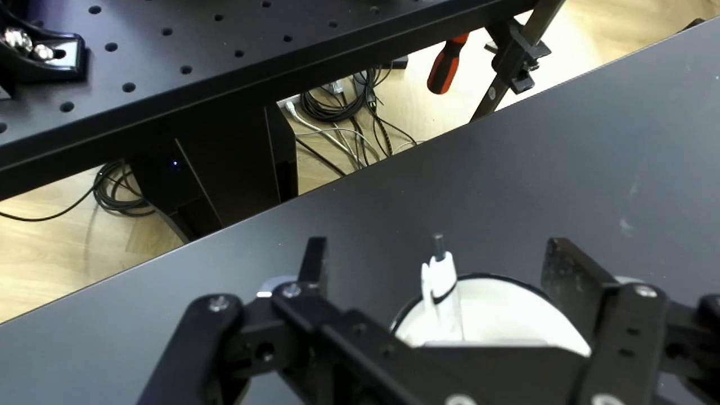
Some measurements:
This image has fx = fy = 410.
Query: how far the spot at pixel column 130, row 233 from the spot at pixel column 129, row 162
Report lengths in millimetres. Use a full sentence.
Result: The Euclidean distance from the spot at pixel column 130, row 233 to the spot at pixel column 129, row 162 measures 522 mm.
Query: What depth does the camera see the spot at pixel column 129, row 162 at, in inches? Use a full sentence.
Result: The estimated depth of the spot at pixel column 129, row 162 from the camera is 23.2 in.
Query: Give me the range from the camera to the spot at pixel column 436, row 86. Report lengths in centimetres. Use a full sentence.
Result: Looking through the camera, the spot at pixel column 436, row 86 is about 47.8 cm away.
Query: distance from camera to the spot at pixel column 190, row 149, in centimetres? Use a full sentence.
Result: In camera coordinates, the spot at pixel column 190, row 149 has a depth of 36.2 cm.
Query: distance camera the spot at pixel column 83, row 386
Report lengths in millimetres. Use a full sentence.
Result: The range from the camera to the spot at pixel column 83, row 386 is 219 mm.
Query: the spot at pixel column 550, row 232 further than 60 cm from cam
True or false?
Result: false
